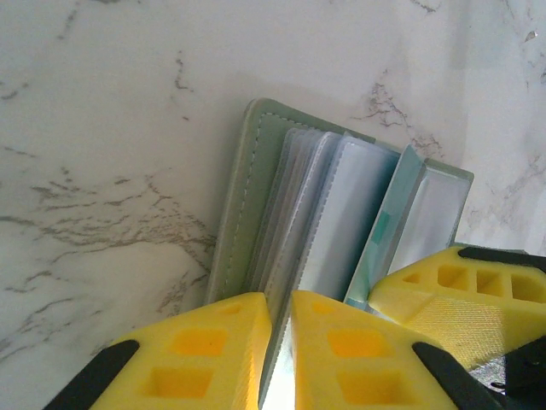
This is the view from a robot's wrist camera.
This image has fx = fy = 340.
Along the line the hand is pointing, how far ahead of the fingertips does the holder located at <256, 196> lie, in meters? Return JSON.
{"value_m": 0.011}
